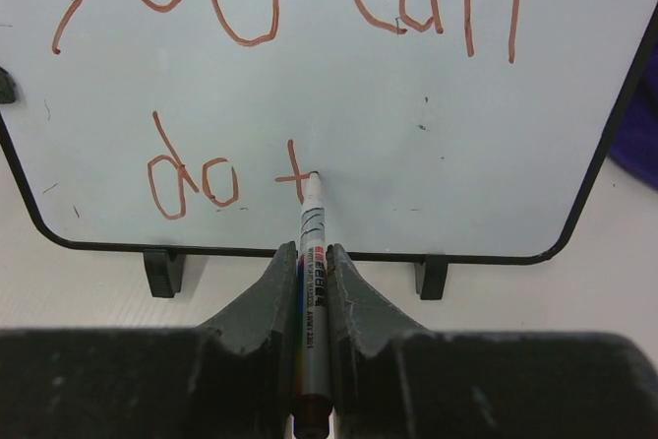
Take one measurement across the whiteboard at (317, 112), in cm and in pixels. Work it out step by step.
Actual size: about 28.5 cm
Edge pixels: (1, 112), (609, 112)
Apparent size = 609 - 1 = 608 px
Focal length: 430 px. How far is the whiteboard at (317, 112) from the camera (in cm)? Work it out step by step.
Distance = focal length * actual size / apparent size = 430 * 28.5 / 608 = 20.2 cm
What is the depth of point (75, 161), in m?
0.218
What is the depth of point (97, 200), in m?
0.230
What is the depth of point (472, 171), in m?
0.210
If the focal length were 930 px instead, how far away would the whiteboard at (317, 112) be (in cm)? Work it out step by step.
Distance = focal length * actual size / apparent size = 930 * 28.5 / 608 = 43.6 cm
